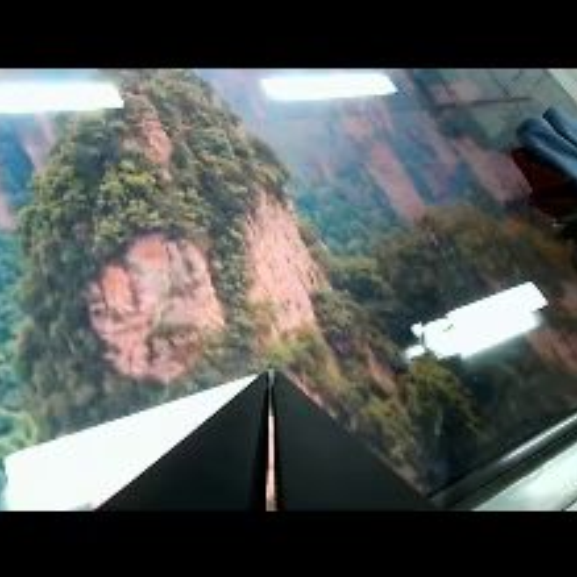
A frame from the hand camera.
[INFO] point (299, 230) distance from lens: 0.602 metres
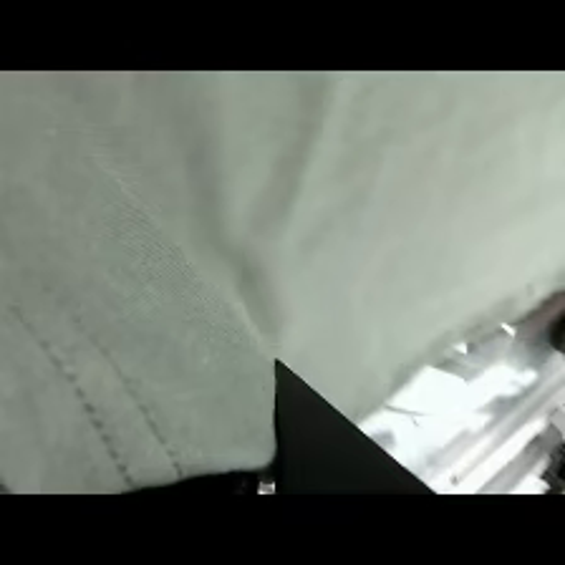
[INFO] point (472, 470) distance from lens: 0.464 metres
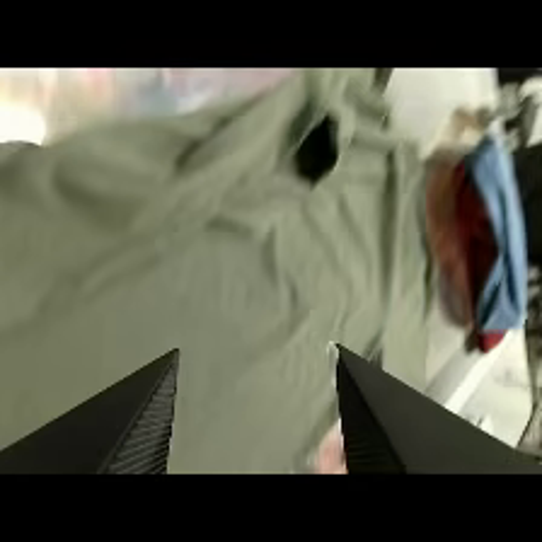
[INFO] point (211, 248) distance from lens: 0.439 metres
